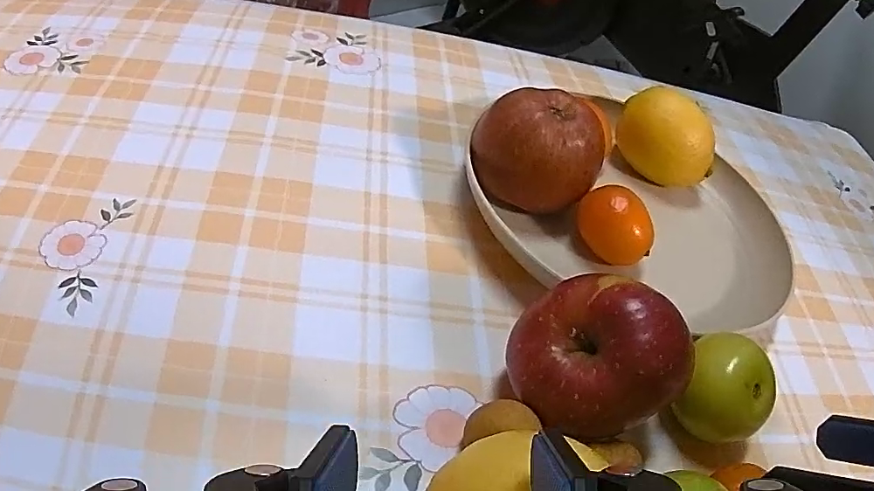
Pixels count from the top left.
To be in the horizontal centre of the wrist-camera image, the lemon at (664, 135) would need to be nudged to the left.
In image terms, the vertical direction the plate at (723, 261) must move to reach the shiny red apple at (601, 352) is down.
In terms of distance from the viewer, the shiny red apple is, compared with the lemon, closer.
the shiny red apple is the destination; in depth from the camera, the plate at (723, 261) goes closer
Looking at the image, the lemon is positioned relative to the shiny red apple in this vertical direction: up.
